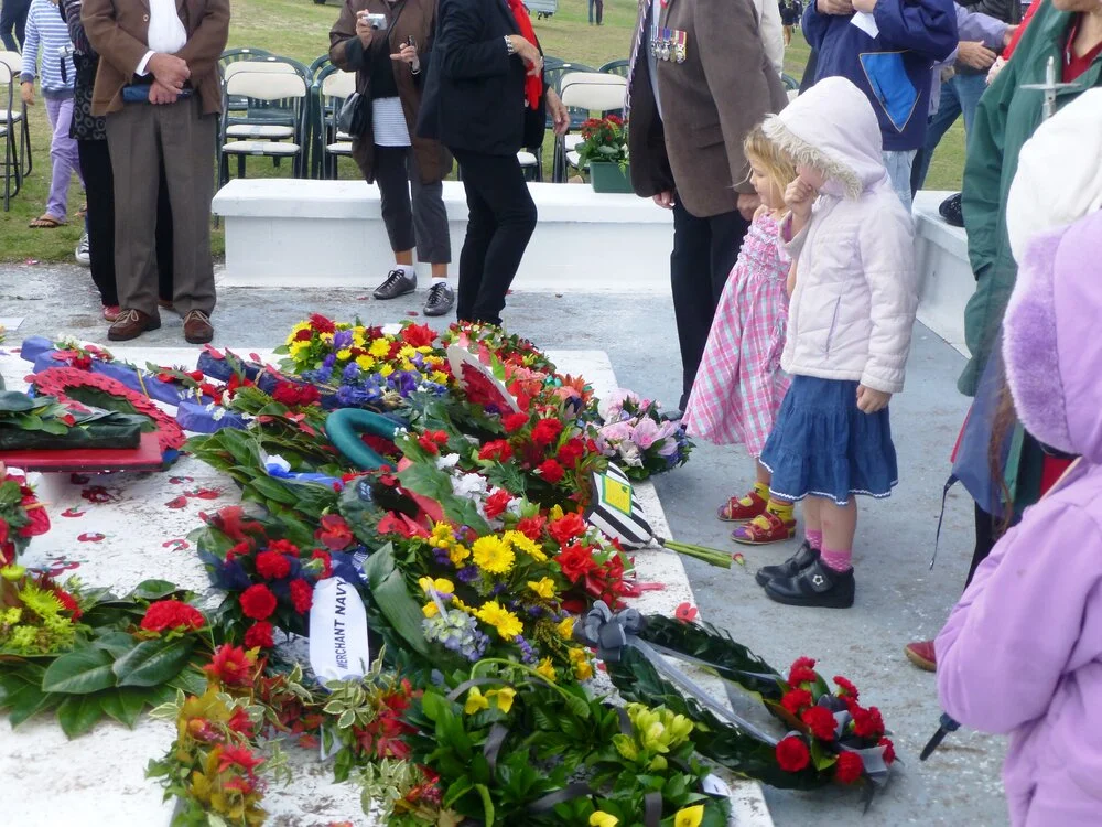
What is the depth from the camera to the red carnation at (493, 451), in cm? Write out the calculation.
Opposite edges: (479, 451), (512, 451)
True size across the line of sight ≈ 8.3 cm
Size in the image = 512 − 479 = 33 px
Focal length ≈ 1230 px
Distance from the camera = focal length × true size ÷ size in the image = 1230 × 8.3 ÷ 33 = 309.4 cm
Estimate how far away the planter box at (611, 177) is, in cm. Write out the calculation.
Opposite edges: (590, 177), (630, 177)
True size across the line of sight ≈ 22.0 cm
Size in the image = 630 − 590 = 40 px
Distance from the camera = focal length × true size ÷ size in the image = 1230 × 22.0 ÷ 40 = 676.5 cm
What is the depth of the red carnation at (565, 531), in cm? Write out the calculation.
Opposite edges: (550, 536), (584, 521)
True size across the line of sight ≈ 7.9 cm
Size in the image = √((584 − 550)² + (536 − 521)²) = 37 px
Distance from the camera = focal length × true size ÷ size in the image = 1230 × 7.9 ÷ 37 = 262.6 cm
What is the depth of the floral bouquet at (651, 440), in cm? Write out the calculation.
Opposite edges: (622, 389), (660, 474)
True size across the line of sight ≈ 27.7 cm
Size in the image = √((660 − 622)² + (474 − 389)²) = 93 px
Distance from the camera = focal length × true size ÷ size in the image = 1230 × 27.7 ÷ 93 = 366.4 cm
